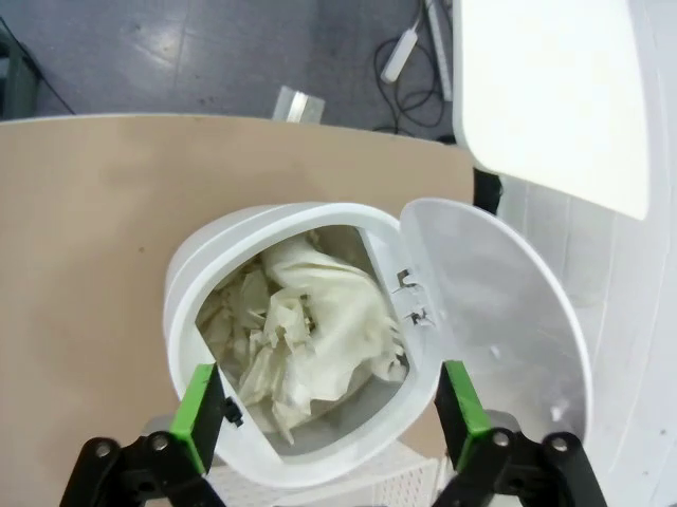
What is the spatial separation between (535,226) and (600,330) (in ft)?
1.52

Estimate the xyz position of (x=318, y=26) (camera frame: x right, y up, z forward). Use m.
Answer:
(-0.070, 0.808, 1.144)

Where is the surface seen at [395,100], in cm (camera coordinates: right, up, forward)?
(20.1, 58.7, 130.1)

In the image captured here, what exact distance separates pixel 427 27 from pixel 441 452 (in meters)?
1.52

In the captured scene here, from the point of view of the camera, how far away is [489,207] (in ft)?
4.69

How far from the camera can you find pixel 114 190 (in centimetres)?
23.2

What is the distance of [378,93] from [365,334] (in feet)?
4.10

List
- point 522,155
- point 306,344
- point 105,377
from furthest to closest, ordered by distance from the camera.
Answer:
point 522,155, point 105,377, point 306,344

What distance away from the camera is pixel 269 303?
201 mm

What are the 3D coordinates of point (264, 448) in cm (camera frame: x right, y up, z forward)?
(-3.5, -8.8, 16.7)

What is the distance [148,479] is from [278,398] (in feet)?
0.34

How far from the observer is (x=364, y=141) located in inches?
12.24

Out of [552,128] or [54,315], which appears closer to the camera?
[54,315]

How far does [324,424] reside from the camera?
0.21 metres

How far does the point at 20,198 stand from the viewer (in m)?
0.20

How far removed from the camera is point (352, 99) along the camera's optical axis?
4.030ft

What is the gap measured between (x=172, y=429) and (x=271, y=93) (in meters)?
1.18

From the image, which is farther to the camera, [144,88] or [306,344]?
[144,88]

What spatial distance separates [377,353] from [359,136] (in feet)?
0.60

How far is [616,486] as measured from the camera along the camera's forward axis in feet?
3.03

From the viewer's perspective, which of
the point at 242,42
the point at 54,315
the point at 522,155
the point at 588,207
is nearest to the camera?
the point at 54,315

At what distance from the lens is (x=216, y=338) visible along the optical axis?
0.788 ft

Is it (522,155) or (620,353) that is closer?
(522,155)
